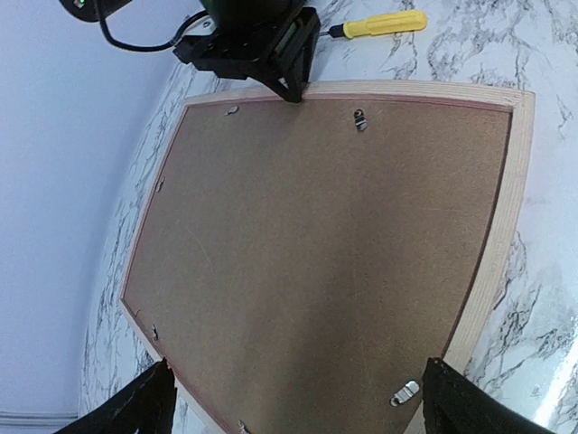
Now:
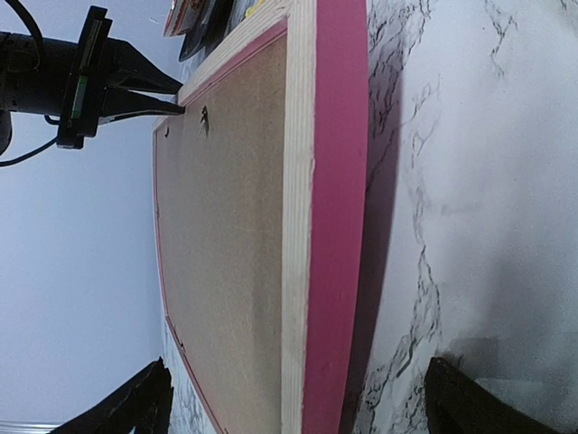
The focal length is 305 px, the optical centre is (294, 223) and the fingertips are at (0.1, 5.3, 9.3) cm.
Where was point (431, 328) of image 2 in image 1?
[520, 270]
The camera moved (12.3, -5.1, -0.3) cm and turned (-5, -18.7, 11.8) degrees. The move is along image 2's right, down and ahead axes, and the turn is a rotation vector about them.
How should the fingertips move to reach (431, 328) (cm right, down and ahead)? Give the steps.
Match in image 1: (520, 270)
Lens distortion: too large to triangulate
Depth ≈ 9.6 cm
Right of the camera ≈ 4.8 cm
Down from the camera ≈ 3.7 cm
From the fingertips = (right, down, depth) - fingertips = (4.8, 3.7, 9.6) - (0.1, 5.3, 9.3) = (4.7, -1.6, 0.3) cm
Between the fingers? maybe
